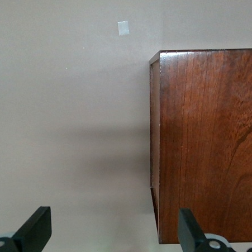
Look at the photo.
### Robot, how far are your fingertips from the box at pixel x=227, y=141 (mm)? Format: JSON
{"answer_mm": 251}

